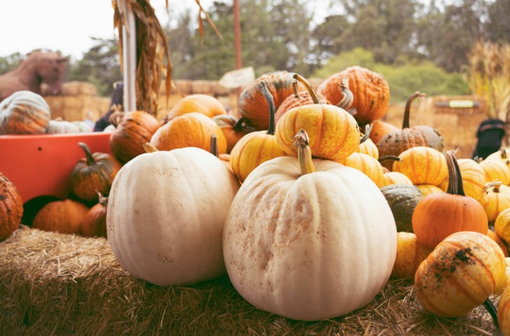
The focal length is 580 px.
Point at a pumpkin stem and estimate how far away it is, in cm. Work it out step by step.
Position in the image: (271, 107)
Endpoints: (264, 82), (274, 134)
Apparent size = sqrt((274 - 264)^2 + (134 - 82)^2) = 53 px
Real size ≈ 11.7 cm
Distance = focal length * real size / apparent size = 580 * 11.7 / 53 = 128.0 cm
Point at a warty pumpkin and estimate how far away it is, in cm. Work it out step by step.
Position in the image: (309, 237)
Endpoints: (229, 210), (390, 269)
Apparent size = sqrt((390 - 229)^2 + (269 - 210)^2) = 171 px
Real size ≈ 29.9 cm
Distance = focal length * real size / apparent size = 580 * 29.9 / 171 = 101.4 cm
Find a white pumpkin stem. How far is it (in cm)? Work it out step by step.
Position in the image: (304, 152)
Endpoints: (300, 130), (308, 173)
Apparent size = sqrt((308 - 300)^2 + (173 - 130)^2) = 44 px
Real size ≈ 7.9 cm
Distance = focal length * real size / apparent size = 580 * 7.9 / 44 = 104.1 cm
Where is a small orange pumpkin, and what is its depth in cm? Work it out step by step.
Position in the image: (448, 210)
Endpoints: (424, 244), (461, 176)
Apparent size = sqrt((461 - 424)^2 + (244 - 176)^2) = 77 px
Real size ≈ 15.5 cm
Distance = focal length * real size / apparent size = 580 * 15.5 / 77 = 116.8 cm
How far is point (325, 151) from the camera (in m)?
1.112
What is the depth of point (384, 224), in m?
1.042
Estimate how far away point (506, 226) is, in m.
1.288
